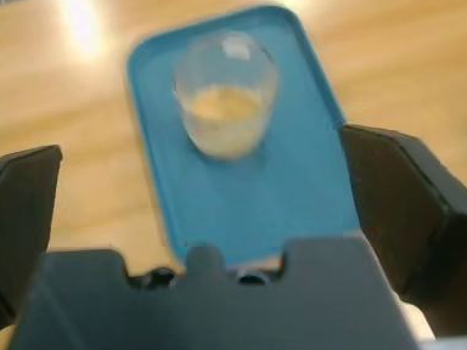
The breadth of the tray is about 171 millimetres.
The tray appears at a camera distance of 298 millimetres.
